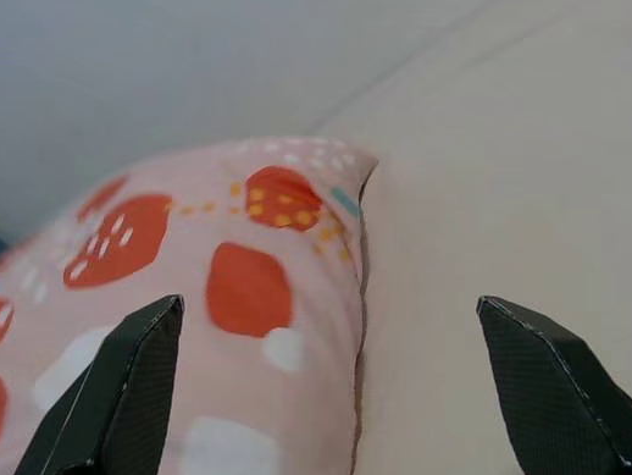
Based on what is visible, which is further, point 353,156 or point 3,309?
point 353,156

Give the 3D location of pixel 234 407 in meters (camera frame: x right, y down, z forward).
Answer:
(-0.039, 0.082, 0.232)

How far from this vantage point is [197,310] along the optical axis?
270mm

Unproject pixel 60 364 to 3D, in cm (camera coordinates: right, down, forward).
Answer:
(-13.4, 6.7, 24.6)

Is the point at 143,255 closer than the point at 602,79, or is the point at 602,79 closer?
the point at 143,255

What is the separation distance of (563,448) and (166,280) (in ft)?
0.80

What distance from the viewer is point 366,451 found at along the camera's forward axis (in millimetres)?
260

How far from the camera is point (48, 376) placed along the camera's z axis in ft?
0.79

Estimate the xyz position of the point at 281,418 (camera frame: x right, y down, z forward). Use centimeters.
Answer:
(-1.7, 8.9, 23.8)

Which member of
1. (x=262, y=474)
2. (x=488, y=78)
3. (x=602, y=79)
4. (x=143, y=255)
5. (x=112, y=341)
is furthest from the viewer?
(x=488, y=78)

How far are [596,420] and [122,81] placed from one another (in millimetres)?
915

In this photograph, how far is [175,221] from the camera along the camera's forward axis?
0.33m

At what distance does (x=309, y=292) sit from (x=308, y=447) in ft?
0.33

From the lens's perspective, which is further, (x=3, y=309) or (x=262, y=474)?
(x=3, y=309)

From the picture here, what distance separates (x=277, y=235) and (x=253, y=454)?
157 millimetres

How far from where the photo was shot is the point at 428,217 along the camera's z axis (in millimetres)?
406

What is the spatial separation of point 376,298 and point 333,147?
0.17 metres

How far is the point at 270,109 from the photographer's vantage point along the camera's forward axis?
2.914 ft

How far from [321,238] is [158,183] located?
0.450ft

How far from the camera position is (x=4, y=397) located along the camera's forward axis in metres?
0.24

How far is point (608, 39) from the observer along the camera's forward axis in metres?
0.46

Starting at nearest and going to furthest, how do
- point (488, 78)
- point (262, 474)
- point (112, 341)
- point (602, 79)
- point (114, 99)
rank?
point (112, 341)
point (262, 474)
point (602, 79)
point (488, 78)
point (114, 99)

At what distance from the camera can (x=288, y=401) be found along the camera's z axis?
247 mm
